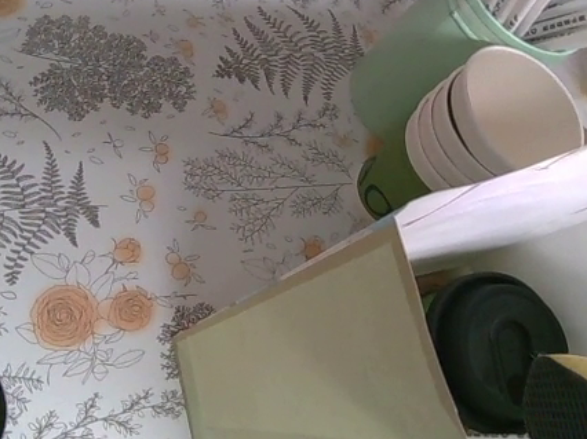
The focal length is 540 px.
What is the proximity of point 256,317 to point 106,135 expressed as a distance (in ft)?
0.759

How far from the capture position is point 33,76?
0.368 m

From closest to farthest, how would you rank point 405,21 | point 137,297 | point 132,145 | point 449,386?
1. point 449,386
2. point 137,297
3. point 132,145
4. point 405,21

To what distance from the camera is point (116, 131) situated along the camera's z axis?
0.382 metres

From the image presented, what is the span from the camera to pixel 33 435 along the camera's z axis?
30.8 cm

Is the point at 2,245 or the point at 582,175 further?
the point at 2,245

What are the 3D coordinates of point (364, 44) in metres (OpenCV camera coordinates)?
(0.067, -0.166, 0.505)

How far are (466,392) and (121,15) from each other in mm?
361

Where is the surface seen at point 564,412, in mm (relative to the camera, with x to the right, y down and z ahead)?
(42, 30, 89)

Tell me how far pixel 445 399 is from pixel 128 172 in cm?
30.8

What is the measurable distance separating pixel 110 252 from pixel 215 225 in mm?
77

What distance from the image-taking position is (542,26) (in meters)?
0.370

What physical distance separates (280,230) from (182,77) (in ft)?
0.473

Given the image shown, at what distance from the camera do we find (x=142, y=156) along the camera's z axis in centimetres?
38.4

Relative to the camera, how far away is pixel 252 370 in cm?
21.8

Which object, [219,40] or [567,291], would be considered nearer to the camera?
[567,291]

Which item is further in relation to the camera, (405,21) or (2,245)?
(405,21)

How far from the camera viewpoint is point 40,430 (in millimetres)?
310

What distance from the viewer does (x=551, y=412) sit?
0.092 metres

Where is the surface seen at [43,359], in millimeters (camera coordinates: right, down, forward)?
(-153, 86, 321)

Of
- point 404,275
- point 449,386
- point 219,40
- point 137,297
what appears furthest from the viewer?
point 219,40

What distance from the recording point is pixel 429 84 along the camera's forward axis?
1.319 ft

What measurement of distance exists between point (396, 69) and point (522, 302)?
0.657 ft
